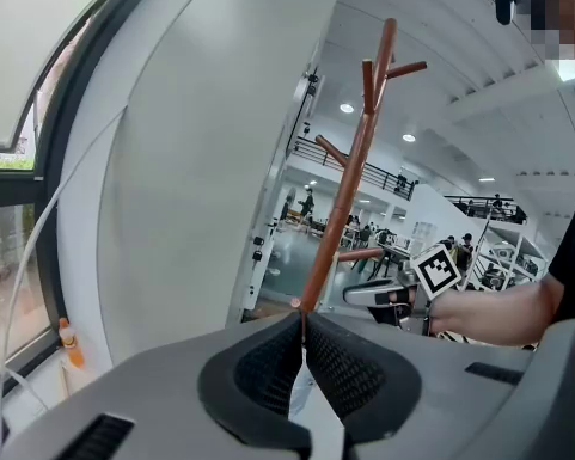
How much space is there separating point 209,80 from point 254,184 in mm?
274

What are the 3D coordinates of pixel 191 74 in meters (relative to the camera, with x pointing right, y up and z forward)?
(-0.234, 0.366, 0.326)

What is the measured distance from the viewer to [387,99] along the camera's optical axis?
164.8 centimetres

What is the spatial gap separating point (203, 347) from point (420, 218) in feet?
22.557

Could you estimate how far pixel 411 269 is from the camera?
263 mm

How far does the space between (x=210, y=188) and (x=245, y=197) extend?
0.079 m

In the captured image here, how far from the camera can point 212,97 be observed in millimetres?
337

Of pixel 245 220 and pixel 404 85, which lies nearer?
pixel 245 220

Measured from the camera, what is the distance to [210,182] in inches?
14.46

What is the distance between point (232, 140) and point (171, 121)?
164 millimetres

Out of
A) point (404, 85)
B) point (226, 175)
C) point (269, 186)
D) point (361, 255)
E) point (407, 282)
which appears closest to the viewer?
point (407, 282)

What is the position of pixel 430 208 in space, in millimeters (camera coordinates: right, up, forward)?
(4847, 725, 5063)

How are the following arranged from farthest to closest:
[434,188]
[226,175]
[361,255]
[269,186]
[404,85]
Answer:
[434,188]
[404,85]
[269,186]
[226,175]
[361,255]

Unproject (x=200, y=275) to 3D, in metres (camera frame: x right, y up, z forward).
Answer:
(-0.204, -0.106, 0.399)

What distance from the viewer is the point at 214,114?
1.129 ft

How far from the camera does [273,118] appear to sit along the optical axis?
34.7 centimetres

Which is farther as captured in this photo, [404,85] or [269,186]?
[404,85]

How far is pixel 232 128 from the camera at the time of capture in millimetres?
350

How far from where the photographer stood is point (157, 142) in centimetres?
35.3

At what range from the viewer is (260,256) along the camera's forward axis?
0.461 metres

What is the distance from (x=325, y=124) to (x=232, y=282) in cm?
637.0

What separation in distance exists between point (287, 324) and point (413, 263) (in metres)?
0.249
